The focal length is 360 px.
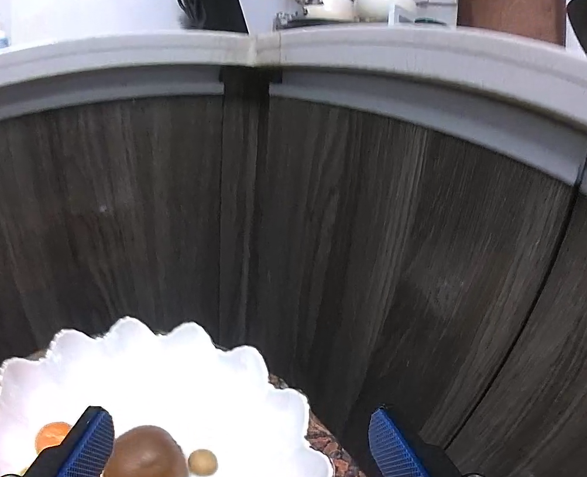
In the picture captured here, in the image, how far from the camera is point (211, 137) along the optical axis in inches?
17.36

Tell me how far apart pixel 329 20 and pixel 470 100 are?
76.0 cm

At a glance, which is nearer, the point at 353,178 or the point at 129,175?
the point at 353,178

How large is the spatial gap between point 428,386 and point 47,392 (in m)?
0.337

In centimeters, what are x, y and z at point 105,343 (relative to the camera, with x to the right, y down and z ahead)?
(-17.1, 9.1, 28.6)

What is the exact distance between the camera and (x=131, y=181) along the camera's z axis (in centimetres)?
40.2

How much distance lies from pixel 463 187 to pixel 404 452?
0.672ft

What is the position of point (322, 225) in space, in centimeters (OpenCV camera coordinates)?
(3.1, -1.4, 38.0)

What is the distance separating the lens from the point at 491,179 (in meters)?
0.217

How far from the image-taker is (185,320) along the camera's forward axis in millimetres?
529

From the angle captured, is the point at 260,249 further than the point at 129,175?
Yes

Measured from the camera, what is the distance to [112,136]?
1.206 ft

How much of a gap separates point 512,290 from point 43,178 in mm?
455

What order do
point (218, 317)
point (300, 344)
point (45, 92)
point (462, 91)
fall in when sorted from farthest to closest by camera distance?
point (218, 317), point (300, 344), point (45, 92), point (462, 91)

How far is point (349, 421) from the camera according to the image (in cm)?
37.8

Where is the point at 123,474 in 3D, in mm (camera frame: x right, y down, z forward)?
(-113, 157, 185)

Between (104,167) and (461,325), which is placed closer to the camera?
(461,325)

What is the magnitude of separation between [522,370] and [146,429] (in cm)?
27.8

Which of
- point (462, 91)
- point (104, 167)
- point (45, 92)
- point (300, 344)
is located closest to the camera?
point (462, 91)

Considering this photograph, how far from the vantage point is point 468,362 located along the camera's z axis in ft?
0.807

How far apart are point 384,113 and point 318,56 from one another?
9.0 cm

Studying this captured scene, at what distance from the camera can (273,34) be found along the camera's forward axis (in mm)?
362

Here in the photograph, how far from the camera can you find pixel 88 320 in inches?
16.91
